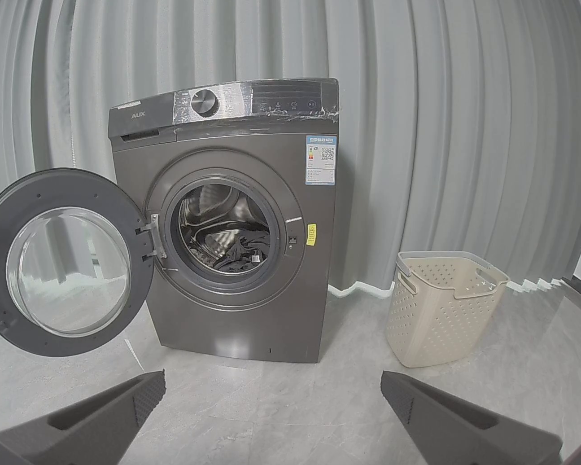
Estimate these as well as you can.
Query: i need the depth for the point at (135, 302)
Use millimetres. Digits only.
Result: 544
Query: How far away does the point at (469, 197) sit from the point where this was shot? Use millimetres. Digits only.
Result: 1037
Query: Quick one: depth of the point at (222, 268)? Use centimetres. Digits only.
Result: 75.5
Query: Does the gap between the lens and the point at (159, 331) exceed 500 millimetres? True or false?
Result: true
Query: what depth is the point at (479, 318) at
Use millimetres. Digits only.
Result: 658
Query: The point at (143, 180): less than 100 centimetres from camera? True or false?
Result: true
